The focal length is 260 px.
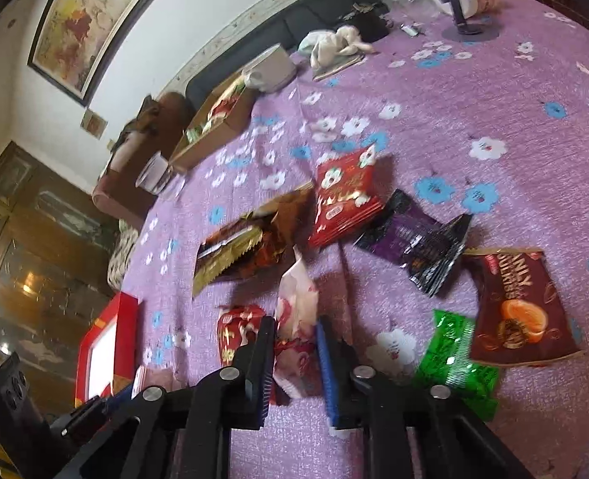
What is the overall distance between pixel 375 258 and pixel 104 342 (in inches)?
17.59

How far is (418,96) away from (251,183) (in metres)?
0.184

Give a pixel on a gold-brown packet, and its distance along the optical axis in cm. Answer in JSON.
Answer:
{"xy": [244, 243], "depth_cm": 14.5}

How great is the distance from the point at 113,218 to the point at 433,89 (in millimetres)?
3517

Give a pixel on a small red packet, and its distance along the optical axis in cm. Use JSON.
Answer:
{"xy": [236, 330], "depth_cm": 13.1}

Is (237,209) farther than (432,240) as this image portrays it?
Yes

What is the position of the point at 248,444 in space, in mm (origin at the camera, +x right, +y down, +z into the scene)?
(-29, 128, 121)

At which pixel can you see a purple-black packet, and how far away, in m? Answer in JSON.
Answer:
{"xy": [419, 238], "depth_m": 0.114}

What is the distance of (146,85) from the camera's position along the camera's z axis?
1.435 m

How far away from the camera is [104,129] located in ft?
5.717

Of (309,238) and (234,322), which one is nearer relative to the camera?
(234,322)

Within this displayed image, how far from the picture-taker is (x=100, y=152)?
6.519 feet

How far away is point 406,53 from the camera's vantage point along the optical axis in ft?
0.743

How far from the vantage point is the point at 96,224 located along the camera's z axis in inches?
97.32

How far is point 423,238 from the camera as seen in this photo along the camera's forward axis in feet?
0.367

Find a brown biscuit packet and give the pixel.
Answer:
[519, 309]

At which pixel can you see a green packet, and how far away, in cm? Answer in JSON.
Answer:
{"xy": [452, 359], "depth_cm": 7.7}

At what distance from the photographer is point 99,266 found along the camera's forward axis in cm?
239.8

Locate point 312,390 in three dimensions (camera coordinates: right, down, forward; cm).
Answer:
(0.9, 7.5, 11.1)

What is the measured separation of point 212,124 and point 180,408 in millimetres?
507

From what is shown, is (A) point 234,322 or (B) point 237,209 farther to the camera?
(B) point 237,209

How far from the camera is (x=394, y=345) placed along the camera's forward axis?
0.108 metres

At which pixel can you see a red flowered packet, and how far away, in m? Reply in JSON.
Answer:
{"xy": [346, 197], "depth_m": 0.150}
